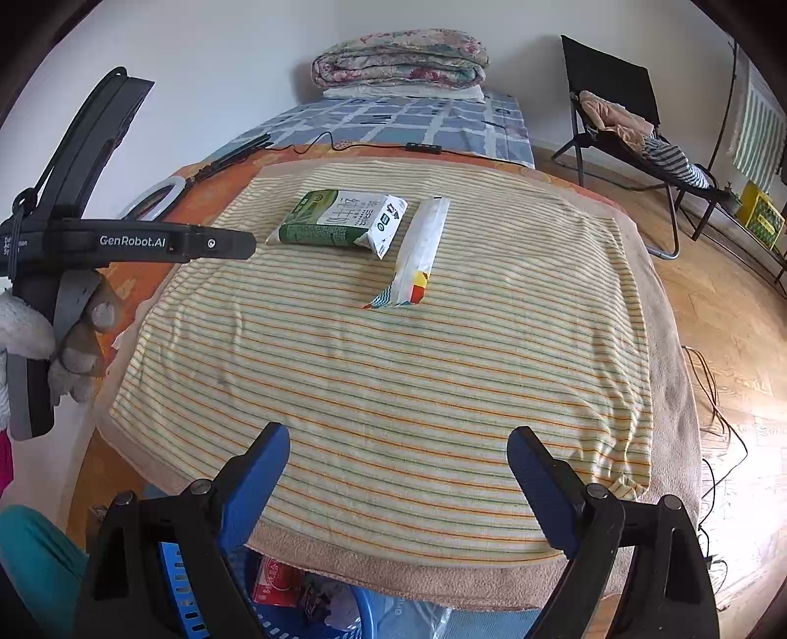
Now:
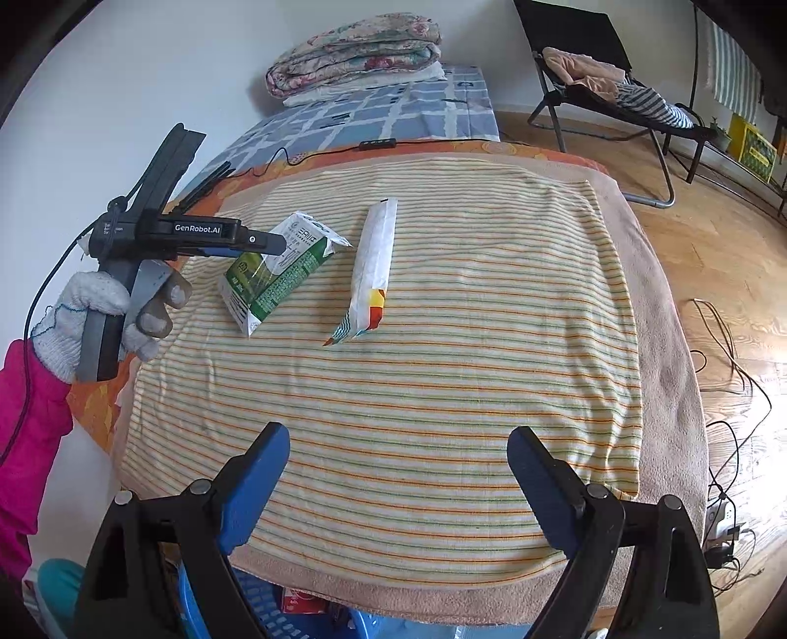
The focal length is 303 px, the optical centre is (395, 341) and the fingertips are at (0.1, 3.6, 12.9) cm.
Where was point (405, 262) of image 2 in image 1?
[452, 254]
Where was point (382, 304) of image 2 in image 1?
[425, 285]
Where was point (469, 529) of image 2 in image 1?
[507, 506]
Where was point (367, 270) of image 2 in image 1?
[416, 253]
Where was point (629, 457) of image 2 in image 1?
[644, 453]
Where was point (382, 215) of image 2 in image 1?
[435, 209]
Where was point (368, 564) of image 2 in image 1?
[403, 541]
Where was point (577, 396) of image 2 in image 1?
[602, 394]
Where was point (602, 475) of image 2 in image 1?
[621, 466]
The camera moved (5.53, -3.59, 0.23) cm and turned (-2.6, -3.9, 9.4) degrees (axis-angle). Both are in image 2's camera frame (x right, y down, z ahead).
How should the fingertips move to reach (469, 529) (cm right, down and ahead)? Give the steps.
Match in image 1: (507, 506)
Lens distortion: too large to triangulate
Depth by eye ≈ 16.9 cm
Right of the camera ≈ 4.9 cm
Down from the camera ≈ 12.5 cm
From the fingertips = (right, down, depth) − fingertips = (4.9, 12.5, 16.9) − (0.1, 3.6, 12.9) = (4.8, 8.9, 4.0) cm
Would closing now pinch that exact spot? no
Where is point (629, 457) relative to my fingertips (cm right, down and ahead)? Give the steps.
Match in image 1: (644, 453)
Lens distortion: too large to triangulate
Depth by eye ≈ 15.8 cm
Right of the camera ≈ 16.9 cm
Down from the camera ≈ 8.4 cm
From the fingertips = (right, down, depth) − fingertips = (16.9, 8.4, 15.8) − (0.1, 3.6, 12.9) = (16.8, 4.8, 2.9) cm
Would closing now pinch that exact spot? no
